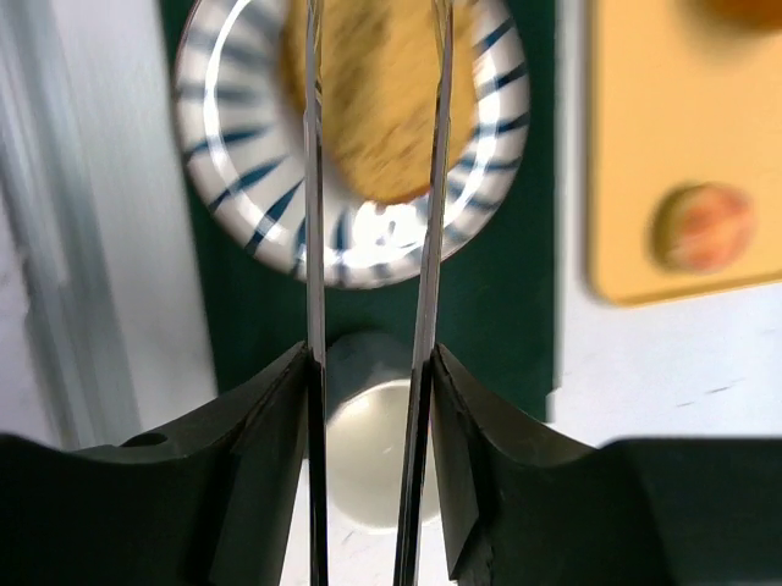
If the robot grabbed at the view's centre and missed the plate near (240, 127), on which side of the plate near (240, 127) did that attempt land, right or left?

right

If the image were mistakenly rotated 180 degrees, which side of centre would the yellow tray near (688, 84) land on, right or left?

left

